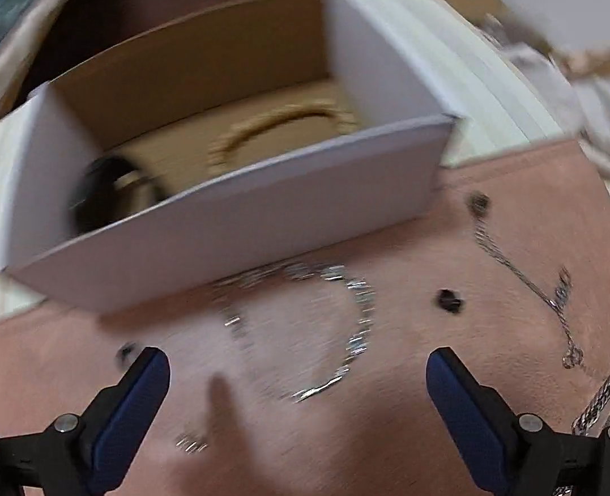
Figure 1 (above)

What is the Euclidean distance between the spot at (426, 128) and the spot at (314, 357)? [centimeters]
Just about 10.5 centimetres.
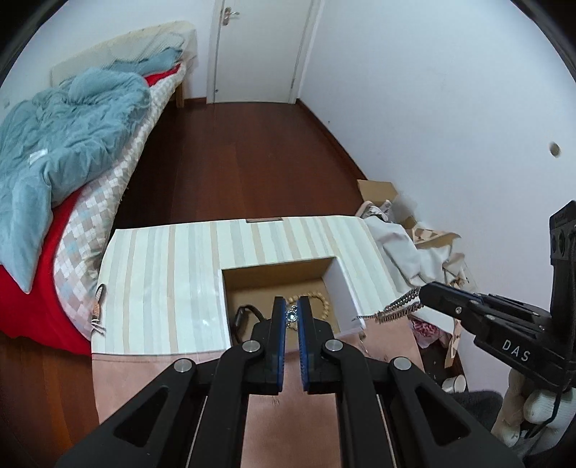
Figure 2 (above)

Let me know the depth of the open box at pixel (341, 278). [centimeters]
It's 32.4 centimetres away.
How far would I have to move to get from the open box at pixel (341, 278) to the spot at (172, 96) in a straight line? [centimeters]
Somewhere around 229.2 centimetres.
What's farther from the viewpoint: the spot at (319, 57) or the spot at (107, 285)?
The spot at (319, 57), I'd say.
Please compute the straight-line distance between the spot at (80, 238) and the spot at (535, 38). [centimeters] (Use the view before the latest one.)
I get 97.0 centimetres.
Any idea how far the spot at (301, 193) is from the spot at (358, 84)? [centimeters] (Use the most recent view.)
86.0 centimetres
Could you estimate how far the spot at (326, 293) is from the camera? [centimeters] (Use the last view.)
Approximately 37.1 centimetres.
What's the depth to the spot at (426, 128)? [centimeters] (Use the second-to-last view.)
10.8 centimetres from the camera.
